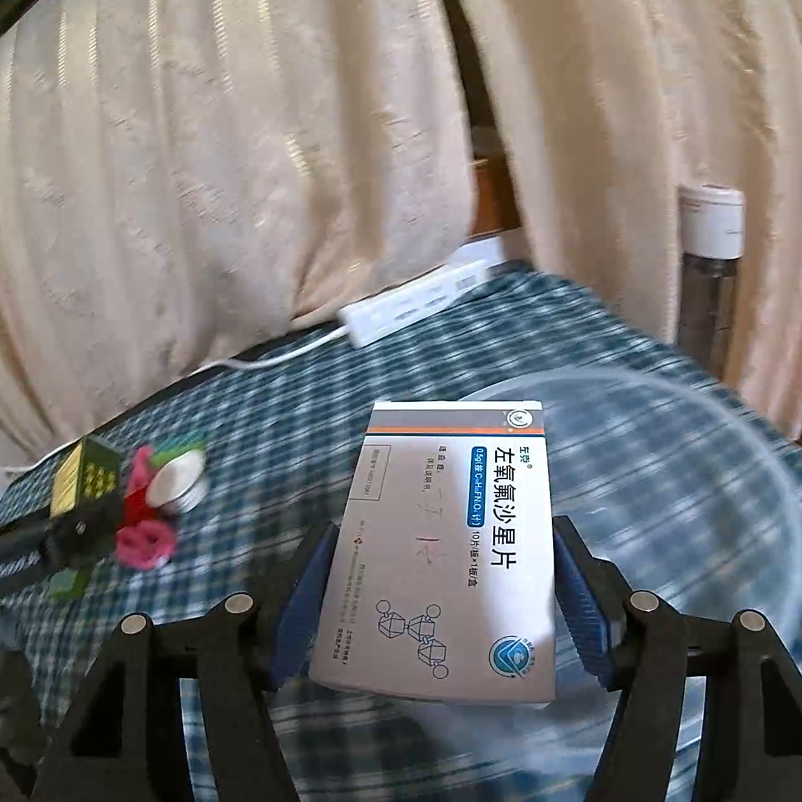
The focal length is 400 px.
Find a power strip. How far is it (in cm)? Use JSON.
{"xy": [383, 313], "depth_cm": 42.4}
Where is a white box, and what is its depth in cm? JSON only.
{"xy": [440, 601], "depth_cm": 9.5}
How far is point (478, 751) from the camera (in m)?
0.118
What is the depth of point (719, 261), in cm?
42.3
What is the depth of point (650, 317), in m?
0.478
